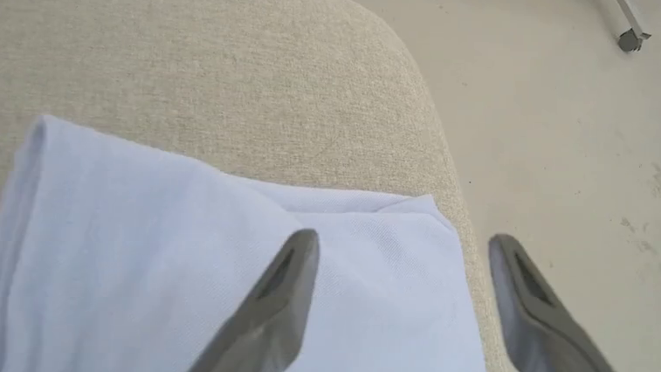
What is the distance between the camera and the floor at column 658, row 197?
87.2 cm
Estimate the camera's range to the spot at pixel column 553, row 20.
106.5 cm
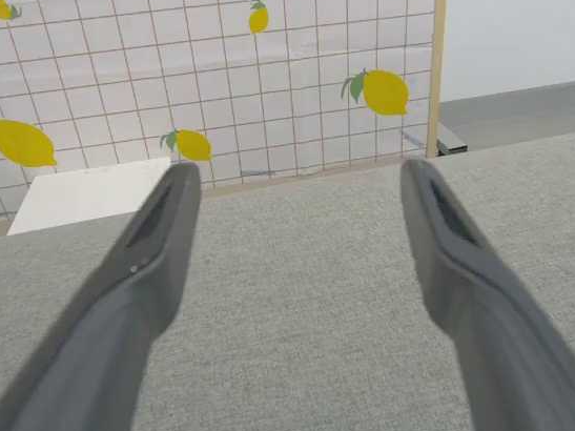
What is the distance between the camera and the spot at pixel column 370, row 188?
34.6 cm
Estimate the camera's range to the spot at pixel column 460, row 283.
8.0 cm
